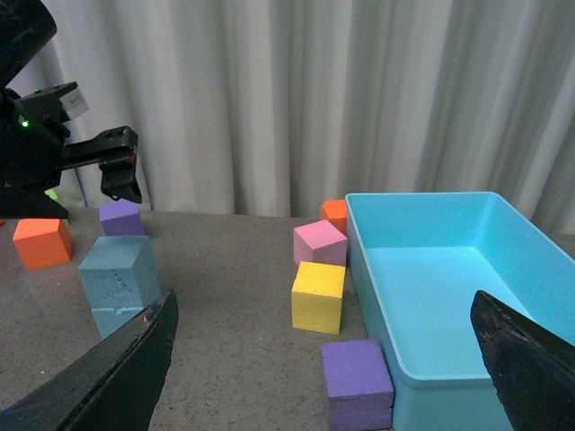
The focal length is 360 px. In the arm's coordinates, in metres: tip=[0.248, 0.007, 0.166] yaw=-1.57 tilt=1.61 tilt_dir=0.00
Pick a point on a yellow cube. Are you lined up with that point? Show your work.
Yellow cube: pixel (318, 285)
Spot straight below the gripper: below the picture
Offset right in the picture ≈ 0.022 m
Offset up in the picture ≈ 0.263 m
Picture right, in the arm's axes = (cos(yaw), sin(yaw)) = (cos(-1.57), sin(-1.57)) = (0.001, -1.000)
Picture up, in the arm's axes = (-sin(yaw), cos(yaw)) = (1.000, 0.001)
Move = offset right × picture right + offset up × picture up = 0.022 × (0.001, -1.000) + 0.263 × (1.000, 0.001) = (0.263, -0.022) m
Target = tip + move = (0.248, 0.007) + (0.263, -0.022) = (0.511, -0.015) m
Length of the move = √(0.263² + (-0.022)²) = 0.264 m
Lined up (within 0.02 m)? 0.264 ≥ 0.02, so no
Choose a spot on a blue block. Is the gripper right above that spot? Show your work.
Blue block: pixel (119, 269)
Spot straight below the gripper: below the picture
Offset right in the picture ≈ -0.189 m
Offset up in the picture ≈ 0.225 m
Picture right, in the arm's axes = (cos(yaw), sin(yaw)) = (cos(-1.57), sin(-1.57)) = (0.001, -1.000)
Picture up, in the arm's axes = (-sin(yaw), cos(yaw)) = (1.000, 0.001)
Move = offset right × picture right + offset up × picture up = -0.189 × (0.001, -1.000) + 0.225 × (1.000, 0.001) = (0.225, 0.189) m
Target = tip + move = (0.248, 0.007) + (0.225, 0.189) = (0.473, 0.196) m
Length of the move = √(0.225² + 0.189²) = 0.294 m
Lined up (within 0.02 m)? 0.294 ≥ 0.02, so no
